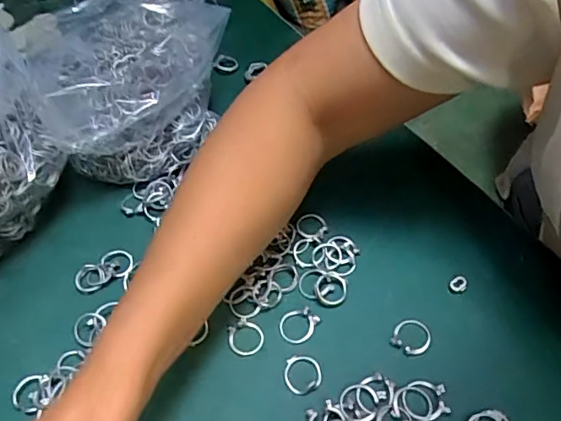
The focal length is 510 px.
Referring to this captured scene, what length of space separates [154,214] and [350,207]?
149 mm

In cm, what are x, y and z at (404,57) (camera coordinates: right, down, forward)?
(6.4, -7.8, 26.4)

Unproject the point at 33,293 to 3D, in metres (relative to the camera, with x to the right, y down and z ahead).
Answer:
(-0.173, 0.058, 0.357)

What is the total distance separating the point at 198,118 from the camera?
0.417 metres

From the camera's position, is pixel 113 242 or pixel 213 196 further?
pixel 113 242

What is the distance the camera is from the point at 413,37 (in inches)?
10.33

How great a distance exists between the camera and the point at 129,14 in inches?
20.02

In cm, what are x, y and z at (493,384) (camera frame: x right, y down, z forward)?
(12.1, 9.8, 29.1)

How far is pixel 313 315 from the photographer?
327 mm

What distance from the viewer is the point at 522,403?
283 millimetres

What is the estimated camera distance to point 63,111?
15.17 inches

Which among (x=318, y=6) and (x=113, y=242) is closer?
(x=113, y=242)

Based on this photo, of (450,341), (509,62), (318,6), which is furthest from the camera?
(318,6)

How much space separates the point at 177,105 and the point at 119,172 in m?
0.070

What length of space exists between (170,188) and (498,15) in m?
0.251

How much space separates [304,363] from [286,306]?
4.0 cm

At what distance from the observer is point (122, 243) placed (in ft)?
1.236

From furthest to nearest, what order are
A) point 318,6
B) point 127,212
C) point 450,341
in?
point 318,6 → point 127,212 → point 450,341

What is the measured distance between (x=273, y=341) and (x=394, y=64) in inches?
7.05

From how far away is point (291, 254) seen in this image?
0.360m

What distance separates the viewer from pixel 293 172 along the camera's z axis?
30.4cm

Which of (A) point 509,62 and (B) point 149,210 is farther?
(B) point 149,210

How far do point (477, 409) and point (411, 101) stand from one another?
17.8cm
